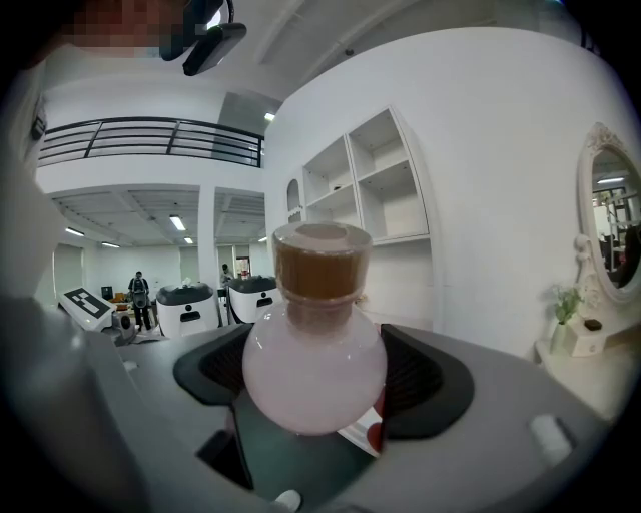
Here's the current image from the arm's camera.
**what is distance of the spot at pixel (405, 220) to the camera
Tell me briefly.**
I'd estimate 82 centimetres.

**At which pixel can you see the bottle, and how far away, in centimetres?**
(312, 366), 6 centimetres

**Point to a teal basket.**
This image doesn't seem to have a teal basket in it.

